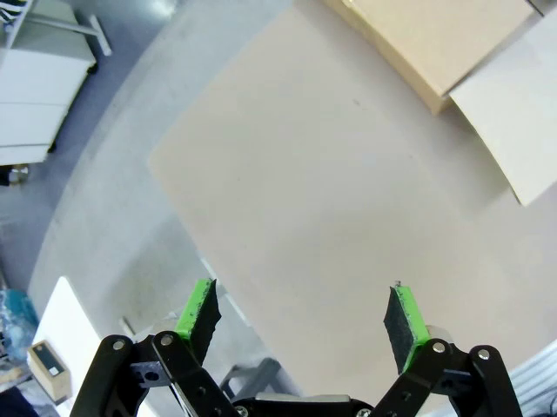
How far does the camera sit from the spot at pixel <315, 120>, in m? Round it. Around 0.39 m.
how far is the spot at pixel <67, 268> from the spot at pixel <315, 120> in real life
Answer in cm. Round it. Around 267 cm, point to point.
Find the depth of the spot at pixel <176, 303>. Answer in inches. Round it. It's about 68 in away.
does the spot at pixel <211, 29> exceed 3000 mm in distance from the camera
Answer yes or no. No
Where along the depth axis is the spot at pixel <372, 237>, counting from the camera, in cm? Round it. The spot at pixel <372, 237> sits about 38 cm away.
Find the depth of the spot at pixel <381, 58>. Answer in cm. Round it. About 34 cm.
